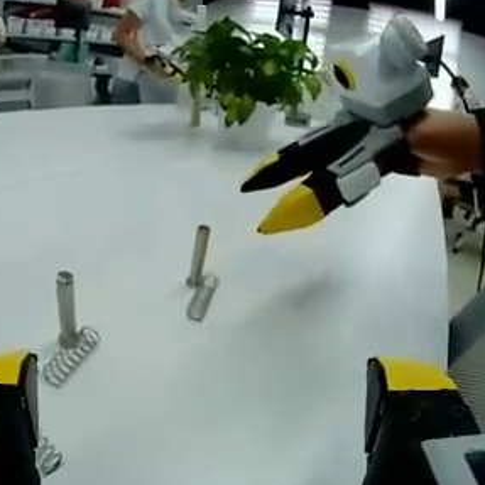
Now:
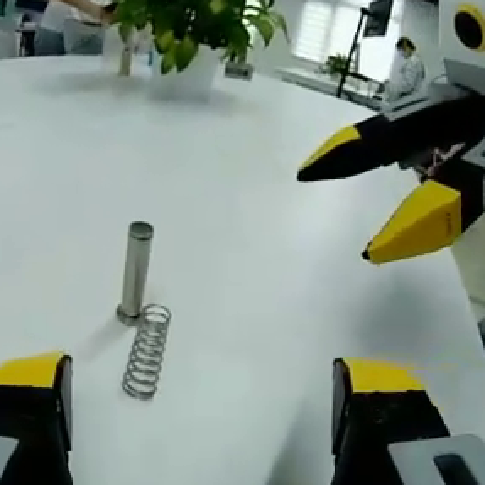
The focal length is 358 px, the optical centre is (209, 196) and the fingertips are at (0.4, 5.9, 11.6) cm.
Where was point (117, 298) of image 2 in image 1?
[186, 271]
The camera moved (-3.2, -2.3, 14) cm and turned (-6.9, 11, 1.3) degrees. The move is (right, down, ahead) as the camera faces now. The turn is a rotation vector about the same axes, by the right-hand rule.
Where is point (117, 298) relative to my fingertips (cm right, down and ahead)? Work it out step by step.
Same point in image 1: (186, 271)
Lens distortion: small
With the camera's turn undone = (186, 271) rotated by (6.9, -11, -1.3) degrees = (118, 230)
Shift in y = 230 - 298 = -68 px
Pixels from centre = 230 - 196 = 34 px
Depth = (focal length · move down - pixels from centre · move ahead) / shift = (358 · (-2.3) - 34 · 14) / (-68) = (-823.4 - 476) / (-68) = -1299.4 / (-68) = 19.1 cm
Right of the camera ≈ -5.1 cm
Down from the camera ≈ 5.7 cm
Offset = (right, down, depth) - fingertips = (-5.1, 5.7, 19.1) - (0.4, 5.9, 11.6) = (-5.5, -0.2, 7.5) cm
Between the fingers? no
